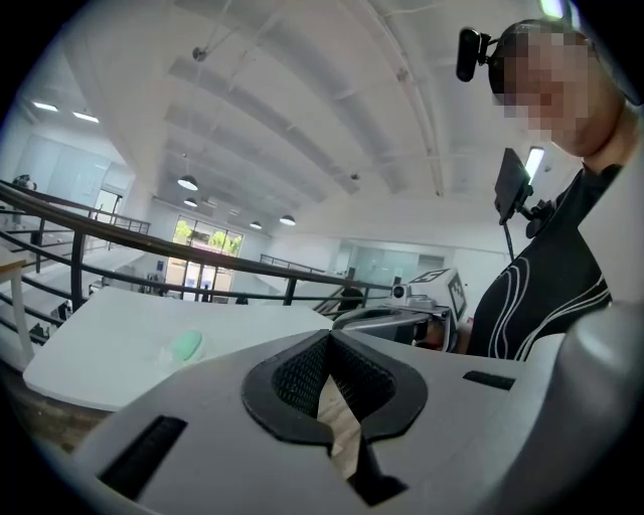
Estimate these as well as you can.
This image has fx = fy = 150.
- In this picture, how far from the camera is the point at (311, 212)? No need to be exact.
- 6.5 m
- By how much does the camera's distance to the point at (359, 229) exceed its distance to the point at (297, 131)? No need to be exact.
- 1.9 m
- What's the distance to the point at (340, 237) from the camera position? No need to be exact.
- 5.4 m
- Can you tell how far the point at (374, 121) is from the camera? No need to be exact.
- 2.2 m
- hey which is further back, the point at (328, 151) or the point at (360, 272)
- the point at (360, 272)
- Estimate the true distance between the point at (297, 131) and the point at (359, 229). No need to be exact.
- 3.4 m
